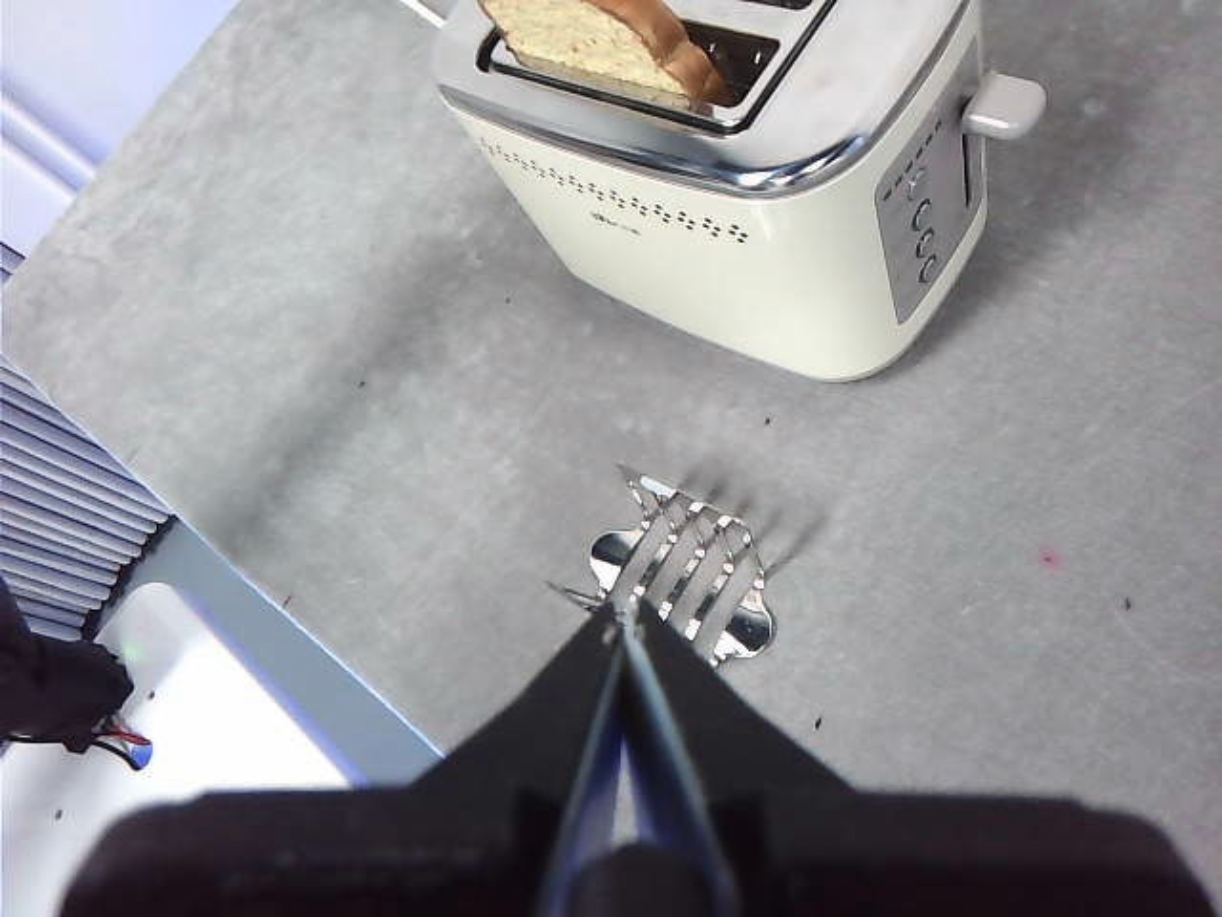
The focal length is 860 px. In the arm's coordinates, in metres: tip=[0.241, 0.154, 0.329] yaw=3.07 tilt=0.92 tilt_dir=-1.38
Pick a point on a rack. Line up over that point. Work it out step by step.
Rack: pixel (686, 566)
Where the gripper would land: (846, 847)
Gap right in the image ≈ -0.068 m
Gap up in the image ≈ 0.138 m
Image right, in the arm's axes = (cos(yaw), sin(yaw)) = (cos(3.07), sin(3.07)) = (-0.997, 0.072)
Image up, in the arm's axes = (-sin(yaw), cos(yaw)) = (-0.072, -0.997)
Move = gap right · image right + gap up · image up = -0.068 · (-0.997, 0.072) + 0.138 · (-0.072, -0.997) = (0.058, -0.142) m
Target = tip + move = (0.241, 0.154) + (0.058, -0.142) = (0.299, 0.012) m
Distance to move = √(0.058² + (-0.142)²) = 0.153 m
Lined up before moving (within 0.02 m)? 0.153 ≥ 0.02, so no
